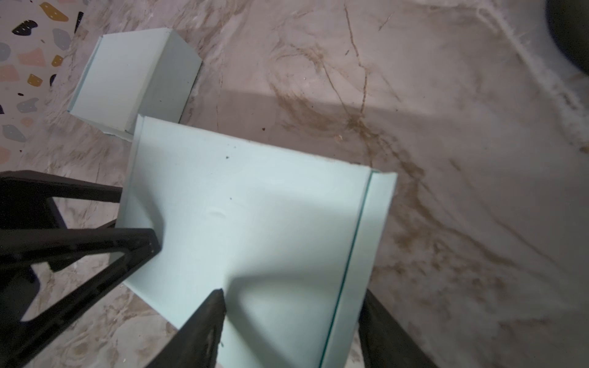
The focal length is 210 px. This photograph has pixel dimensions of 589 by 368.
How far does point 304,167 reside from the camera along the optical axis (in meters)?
0.086

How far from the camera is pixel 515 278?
94 mm

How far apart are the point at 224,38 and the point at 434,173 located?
0.764 ft

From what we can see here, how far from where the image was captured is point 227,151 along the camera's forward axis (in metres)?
0.102

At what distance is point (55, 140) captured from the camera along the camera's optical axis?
362 millimetres

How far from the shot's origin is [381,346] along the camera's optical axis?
70mm

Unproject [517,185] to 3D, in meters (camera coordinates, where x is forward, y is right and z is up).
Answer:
(0.101, 0.111, -0.002)

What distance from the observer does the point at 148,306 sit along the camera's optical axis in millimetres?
184

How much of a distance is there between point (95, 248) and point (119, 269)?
1.7cm

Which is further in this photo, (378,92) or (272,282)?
(378,92)

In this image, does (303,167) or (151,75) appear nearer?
(303,167)

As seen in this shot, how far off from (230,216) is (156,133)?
0.075 meters

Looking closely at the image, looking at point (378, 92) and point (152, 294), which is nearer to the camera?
point (152, 294)

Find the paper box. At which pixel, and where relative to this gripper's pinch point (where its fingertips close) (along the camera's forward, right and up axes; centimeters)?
[255, 204], offset (0.0, -1.5, 4.1)

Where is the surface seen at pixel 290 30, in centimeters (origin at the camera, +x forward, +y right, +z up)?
(18.6, 0.1, 12.8)

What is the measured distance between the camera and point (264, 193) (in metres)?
0.092

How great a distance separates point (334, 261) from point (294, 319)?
0.093 ft

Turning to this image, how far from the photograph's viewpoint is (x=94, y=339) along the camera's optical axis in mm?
204
